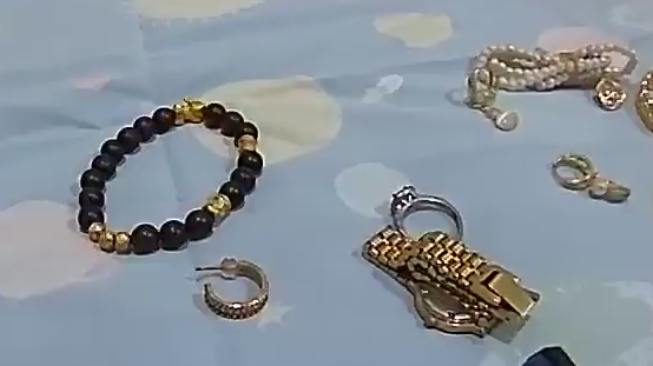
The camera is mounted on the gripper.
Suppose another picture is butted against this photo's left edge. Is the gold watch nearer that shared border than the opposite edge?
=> no
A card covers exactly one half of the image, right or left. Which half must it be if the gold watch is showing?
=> left
